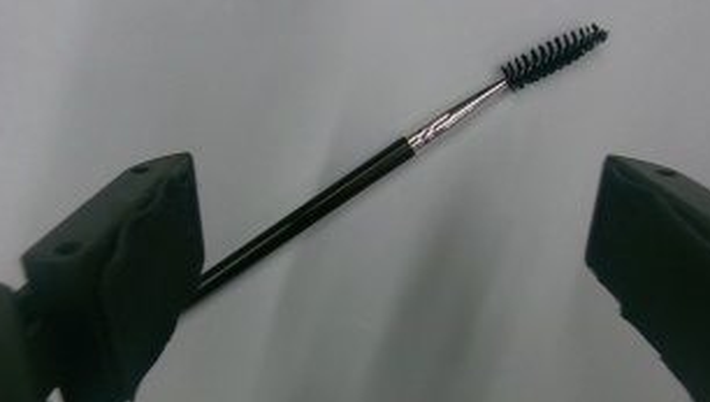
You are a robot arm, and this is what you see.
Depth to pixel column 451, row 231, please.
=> approximately 14.0 centimeters
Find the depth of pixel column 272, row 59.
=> approximately 14.0 centimeters
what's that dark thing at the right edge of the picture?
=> a gripper finger
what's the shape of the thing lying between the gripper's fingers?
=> it's long, thin and straight, with a tapered bristly tip at one end.
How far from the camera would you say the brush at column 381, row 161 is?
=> approximately 13.8 centimeters
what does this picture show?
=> a black spoolie brush with a silver ferrule lies diagonally on a plain grayish surface, with two dark gripper fingers on either side.
